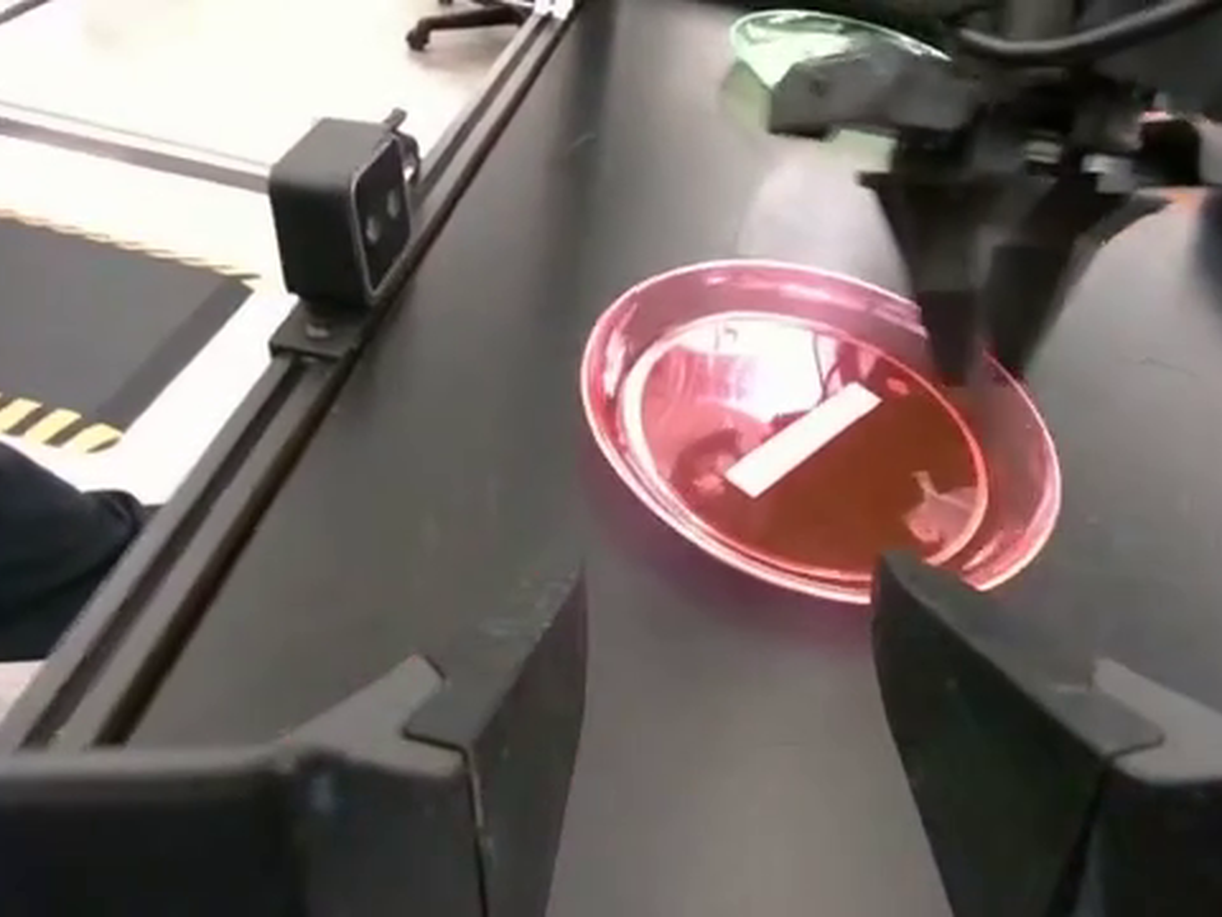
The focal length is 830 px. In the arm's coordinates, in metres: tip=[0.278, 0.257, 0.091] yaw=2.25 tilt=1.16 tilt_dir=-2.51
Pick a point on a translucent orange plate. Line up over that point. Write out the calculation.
Translucent orange plate: pixel (785, 434)
Where the gripper would land: (657, 885)
Error right in the image ≈ 0.043 m
Error up in the image ≈ 0.147 m
Image right, in the arm's axes = (cos(yaw), sin(yaw)) = (cos(2.25), sin(2.25)) = (-0.628, 0.778)
Image up, in the arm's axes = (-sin(yaw), cos(yaw)) = (-0.778, -0.628)
Move = error right × image right + error up × image up = 0.043 × (-0.628, 0.778) + 0.147 × (-0.778, -0.628) = (-0.141, -0.059) m
Goal = tip + move = (0.278, 0.257) + (-0.141, -0.059) = (0.137, 0.198) m
Length of the move = √((-0.141)² + (-0.059)²) = 0.153 m
Lined up before moving (within 0.02 m)? 0.153 ≥ 0.02, so no
